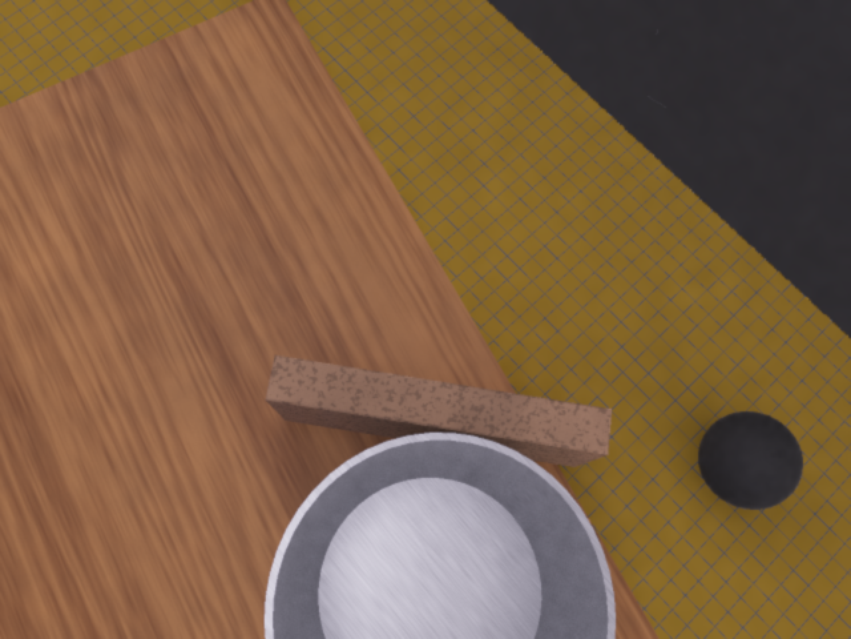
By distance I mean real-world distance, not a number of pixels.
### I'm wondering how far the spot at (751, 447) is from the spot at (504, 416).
roughly 4.9 in

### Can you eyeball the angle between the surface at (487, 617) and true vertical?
roughly 90 deg

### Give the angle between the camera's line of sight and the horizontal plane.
roughly 74 deg

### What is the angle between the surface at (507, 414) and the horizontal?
roughly 0 deg

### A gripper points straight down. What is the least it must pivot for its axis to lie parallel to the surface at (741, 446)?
roughly 56 deg

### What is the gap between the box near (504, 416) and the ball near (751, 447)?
roughly 2.3 in

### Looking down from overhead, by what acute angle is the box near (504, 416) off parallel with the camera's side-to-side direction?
roughly 9 deg

